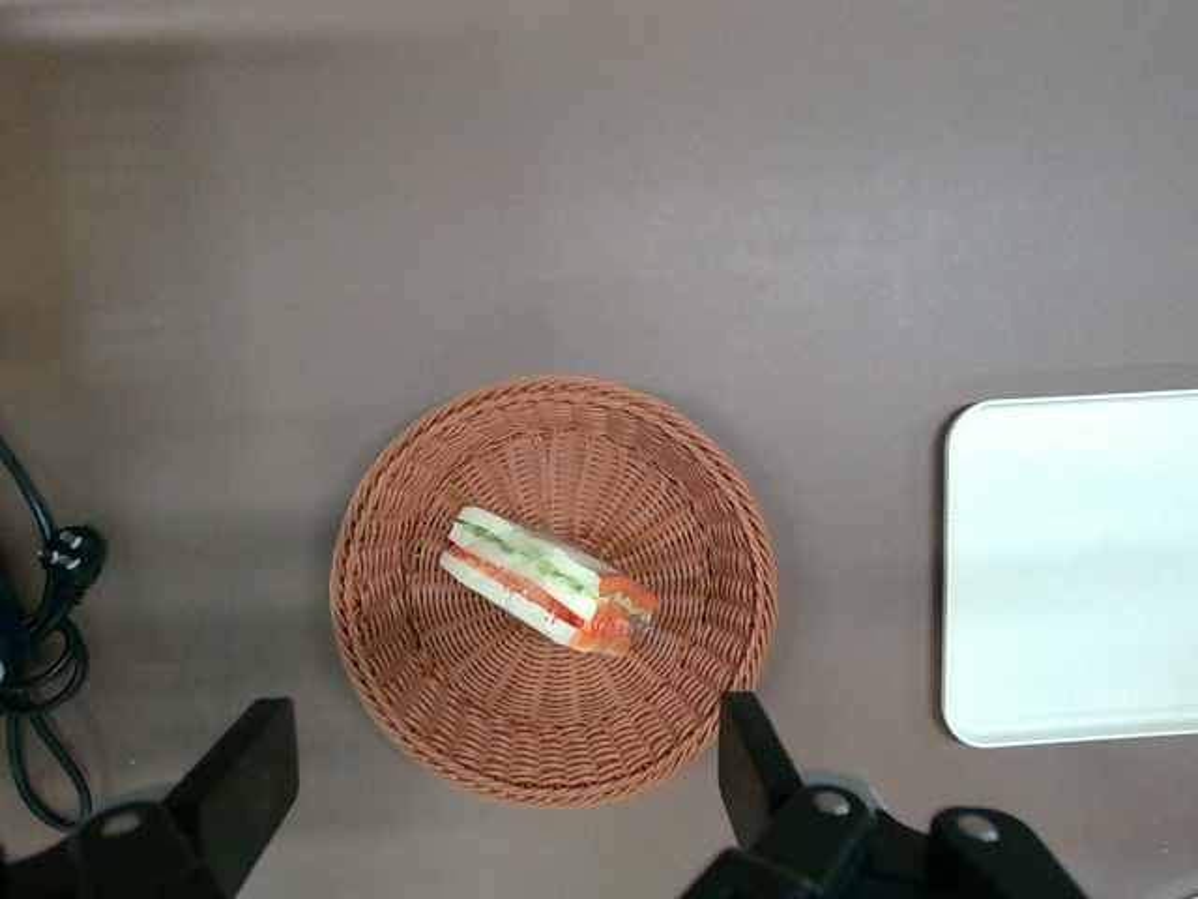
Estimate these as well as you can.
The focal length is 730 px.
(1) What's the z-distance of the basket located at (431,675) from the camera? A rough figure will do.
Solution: ~0.52 meters
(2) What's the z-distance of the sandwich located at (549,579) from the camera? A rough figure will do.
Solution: ~0.42 meters
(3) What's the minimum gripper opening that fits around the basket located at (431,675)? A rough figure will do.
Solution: ~0.29 meters
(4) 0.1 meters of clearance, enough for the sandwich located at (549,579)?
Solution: yes
